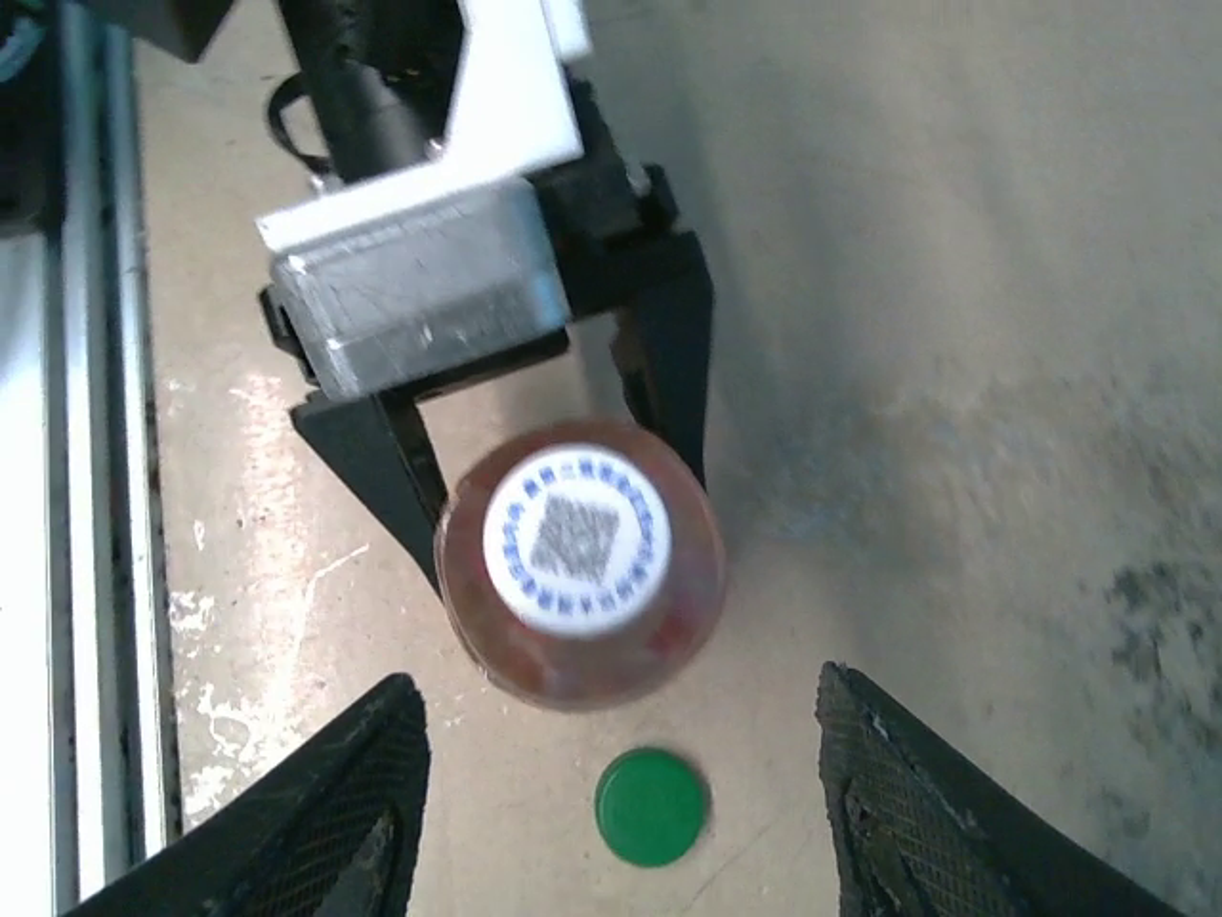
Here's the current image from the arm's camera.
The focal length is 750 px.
### How wide is the white cap at (x=575, y=524), so I know how far to open the claw?
3.0 centimetres.

### Please report the distance between the lens and the white cap at (x=575, y=524).
11.9 centimetres.

